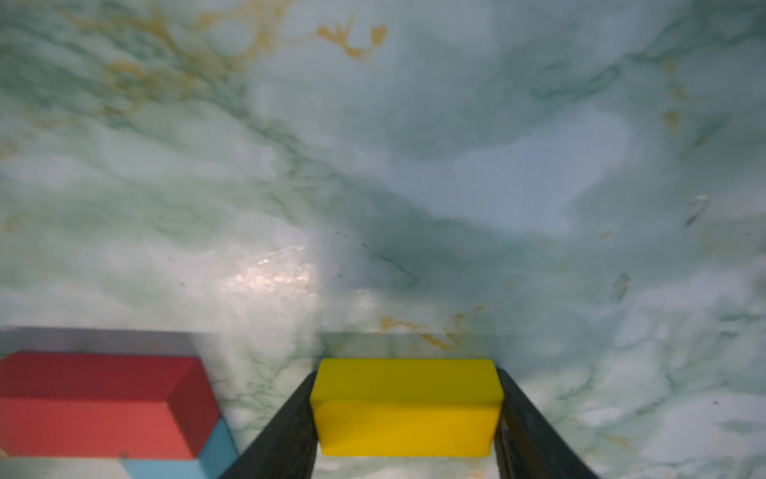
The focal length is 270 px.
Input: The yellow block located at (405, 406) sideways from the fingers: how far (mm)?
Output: 2 mm right
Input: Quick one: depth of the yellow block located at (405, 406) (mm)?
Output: About 79 mm
